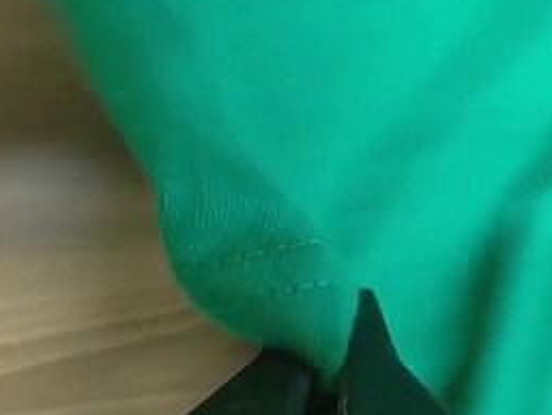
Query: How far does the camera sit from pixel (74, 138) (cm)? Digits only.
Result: 16.7
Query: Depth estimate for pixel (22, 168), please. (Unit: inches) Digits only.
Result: 6.5
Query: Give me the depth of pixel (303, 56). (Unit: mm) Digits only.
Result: 181
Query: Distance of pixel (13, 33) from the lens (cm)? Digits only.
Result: 15.0
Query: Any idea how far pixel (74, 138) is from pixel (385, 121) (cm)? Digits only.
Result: 7.4
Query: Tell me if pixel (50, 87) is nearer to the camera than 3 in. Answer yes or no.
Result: No.
